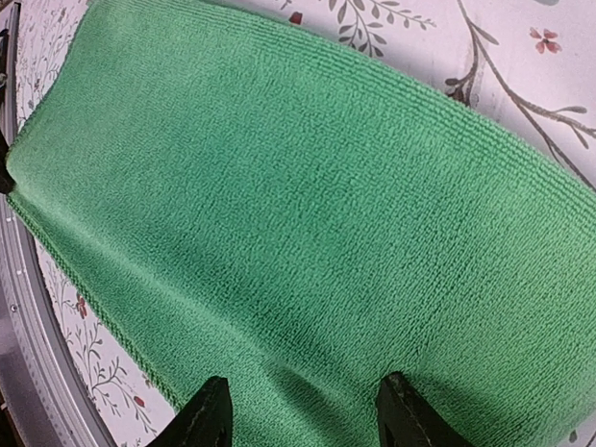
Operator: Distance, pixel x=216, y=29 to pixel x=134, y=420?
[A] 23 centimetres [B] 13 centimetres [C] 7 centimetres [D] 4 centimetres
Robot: A
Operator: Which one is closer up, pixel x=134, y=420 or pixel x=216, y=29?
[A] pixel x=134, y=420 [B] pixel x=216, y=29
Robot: B
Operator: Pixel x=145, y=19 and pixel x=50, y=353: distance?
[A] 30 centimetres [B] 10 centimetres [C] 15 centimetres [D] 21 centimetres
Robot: A
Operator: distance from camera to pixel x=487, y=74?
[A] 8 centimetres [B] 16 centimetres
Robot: A
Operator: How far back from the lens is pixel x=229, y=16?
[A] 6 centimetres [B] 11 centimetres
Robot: B
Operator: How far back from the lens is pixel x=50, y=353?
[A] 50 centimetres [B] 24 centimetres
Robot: B
